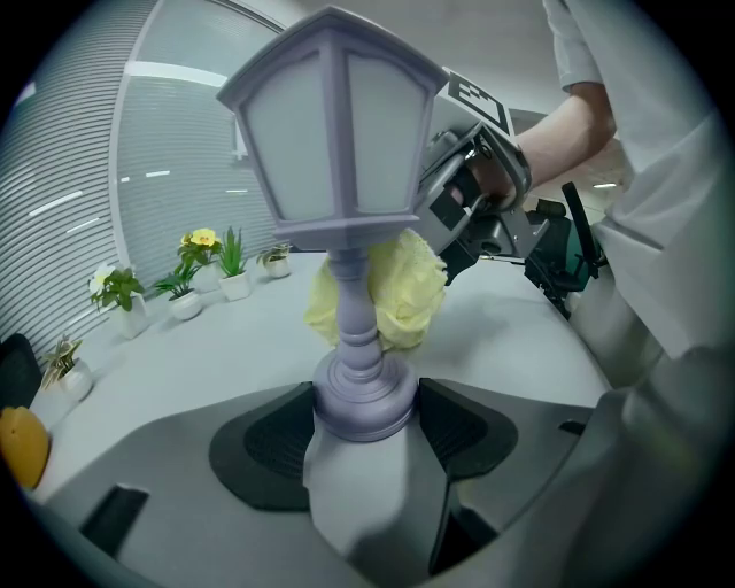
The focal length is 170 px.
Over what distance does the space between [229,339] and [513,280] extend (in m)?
0.47

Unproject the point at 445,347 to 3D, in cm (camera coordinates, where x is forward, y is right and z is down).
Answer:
(15.0, 7.2, 4.9)

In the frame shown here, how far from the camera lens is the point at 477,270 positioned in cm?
33.6

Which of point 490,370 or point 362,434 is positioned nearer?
point 362,434

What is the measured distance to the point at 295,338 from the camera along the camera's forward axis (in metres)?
0.18

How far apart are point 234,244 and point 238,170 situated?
720 millimetres

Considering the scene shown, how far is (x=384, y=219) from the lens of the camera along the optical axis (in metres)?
0.05

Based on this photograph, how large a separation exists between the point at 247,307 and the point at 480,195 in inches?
13.16

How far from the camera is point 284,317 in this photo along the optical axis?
0.22 metres

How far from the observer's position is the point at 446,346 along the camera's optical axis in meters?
0.15

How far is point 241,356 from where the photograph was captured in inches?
5.96

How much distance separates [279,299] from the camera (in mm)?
276

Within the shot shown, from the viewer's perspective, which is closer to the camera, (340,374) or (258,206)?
(340,374)

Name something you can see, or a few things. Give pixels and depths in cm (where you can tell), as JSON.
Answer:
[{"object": "yellow cloth", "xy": [396, 293]}, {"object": "lamp", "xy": [345, 148], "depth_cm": 3.5}]

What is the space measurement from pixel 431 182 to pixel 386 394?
121 millimetres

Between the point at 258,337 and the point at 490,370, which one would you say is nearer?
the point at 490,370

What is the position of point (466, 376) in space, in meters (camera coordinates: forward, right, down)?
(0.118, 0.078, 0.064)

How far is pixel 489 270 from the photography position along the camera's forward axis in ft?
1.09
